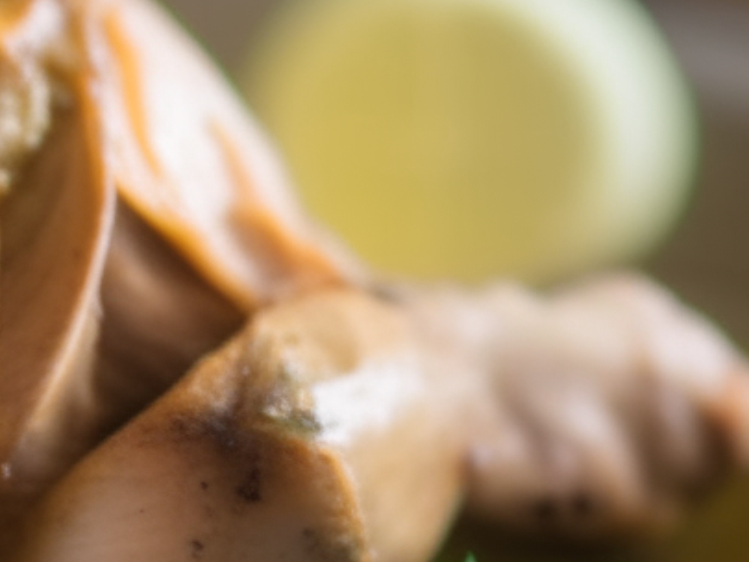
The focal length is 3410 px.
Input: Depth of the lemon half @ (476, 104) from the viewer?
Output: Around 45.1 cm.
